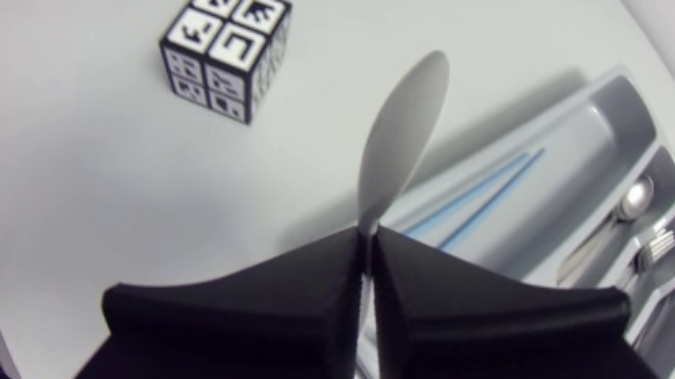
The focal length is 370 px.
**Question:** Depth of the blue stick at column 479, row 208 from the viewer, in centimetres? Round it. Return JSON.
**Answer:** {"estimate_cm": 26}

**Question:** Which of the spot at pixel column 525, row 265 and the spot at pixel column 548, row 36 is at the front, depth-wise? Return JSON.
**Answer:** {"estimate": "spot at pixel column 525, row 265"}

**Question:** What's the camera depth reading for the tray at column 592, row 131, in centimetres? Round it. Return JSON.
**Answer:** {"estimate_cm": 32}

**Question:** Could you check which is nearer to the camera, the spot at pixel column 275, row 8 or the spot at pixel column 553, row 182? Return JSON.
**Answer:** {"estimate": "spot at pixel column 275, row 8"}

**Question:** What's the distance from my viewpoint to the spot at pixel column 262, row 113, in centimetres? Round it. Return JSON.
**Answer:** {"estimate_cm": 25}

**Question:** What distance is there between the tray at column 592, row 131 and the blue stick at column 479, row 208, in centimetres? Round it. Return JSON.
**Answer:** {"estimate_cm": 18}

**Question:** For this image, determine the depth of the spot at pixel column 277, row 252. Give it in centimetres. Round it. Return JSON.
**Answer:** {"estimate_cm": 23}

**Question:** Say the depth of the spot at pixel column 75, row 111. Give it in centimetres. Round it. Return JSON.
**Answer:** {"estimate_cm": 21}

